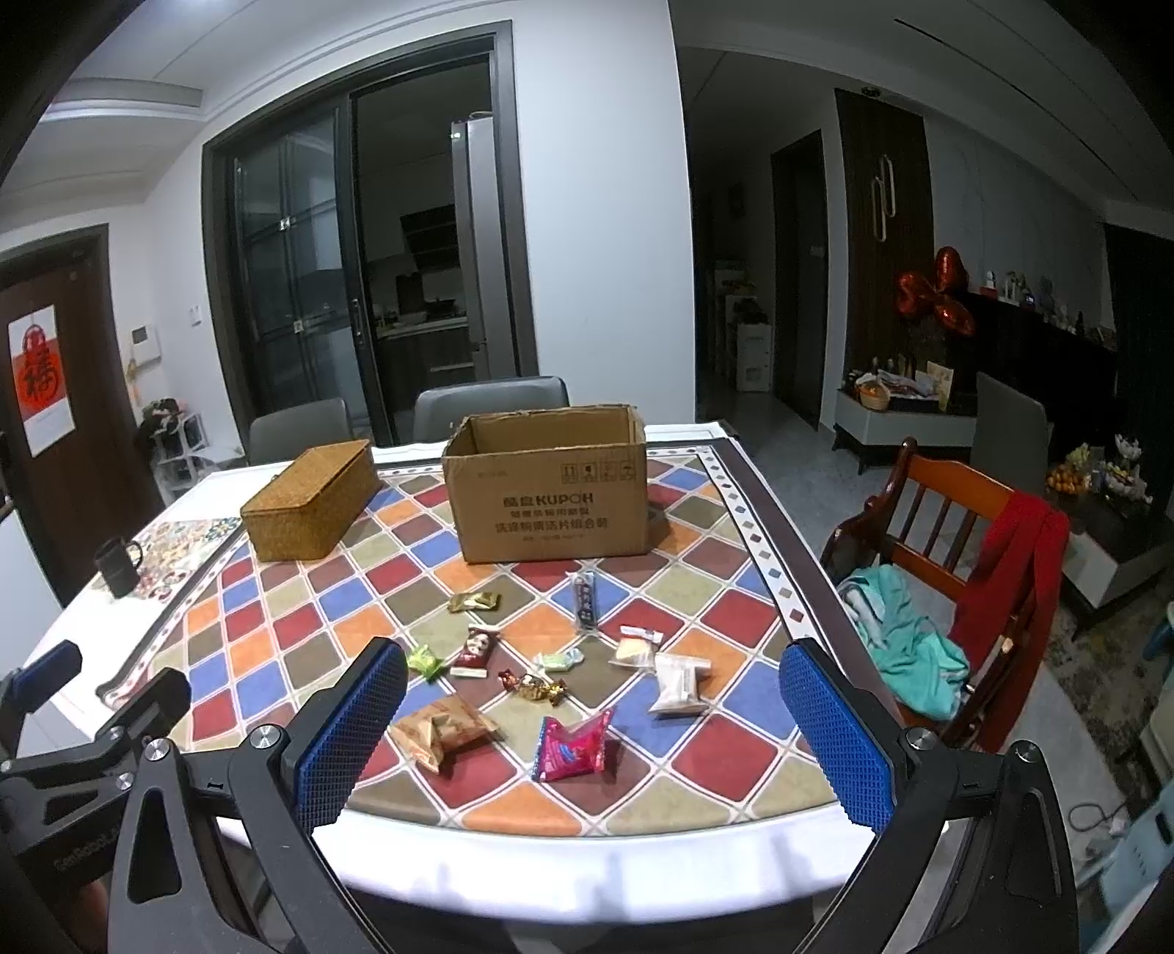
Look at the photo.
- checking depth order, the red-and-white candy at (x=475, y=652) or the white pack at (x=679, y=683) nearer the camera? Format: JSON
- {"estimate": "white pack"}
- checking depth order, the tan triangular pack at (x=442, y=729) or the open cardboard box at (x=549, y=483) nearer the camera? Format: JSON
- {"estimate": "tan triangular pack"}
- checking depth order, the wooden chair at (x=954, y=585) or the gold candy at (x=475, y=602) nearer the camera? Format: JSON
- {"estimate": "gold candy"}
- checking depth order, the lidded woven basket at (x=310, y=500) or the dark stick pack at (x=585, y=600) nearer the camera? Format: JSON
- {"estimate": "dark stick pack"}
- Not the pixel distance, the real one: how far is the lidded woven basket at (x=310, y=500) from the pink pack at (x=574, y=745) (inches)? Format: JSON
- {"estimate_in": 20}
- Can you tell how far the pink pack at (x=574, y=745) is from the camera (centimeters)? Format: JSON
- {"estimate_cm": 30}
